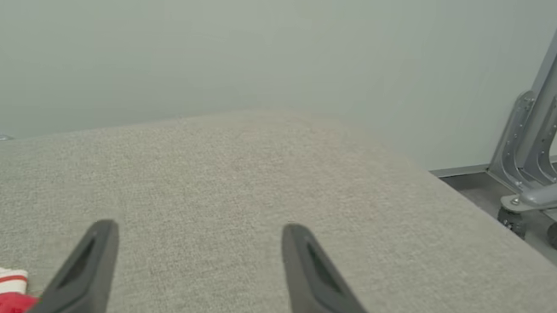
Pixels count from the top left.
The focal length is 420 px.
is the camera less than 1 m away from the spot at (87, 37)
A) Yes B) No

A

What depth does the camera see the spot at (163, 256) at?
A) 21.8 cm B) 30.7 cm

A

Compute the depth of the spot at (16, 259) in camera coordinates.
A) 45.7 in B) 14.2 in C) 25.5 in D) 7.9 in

D

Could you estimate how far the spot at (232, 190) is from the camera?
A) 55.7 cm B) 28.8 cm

B

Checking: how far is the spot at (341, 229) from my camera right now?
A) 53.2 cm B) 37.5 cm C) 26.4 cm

C

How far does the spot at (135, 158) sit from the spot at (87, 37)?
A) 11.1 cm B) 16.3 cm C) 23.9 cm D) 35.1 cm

D

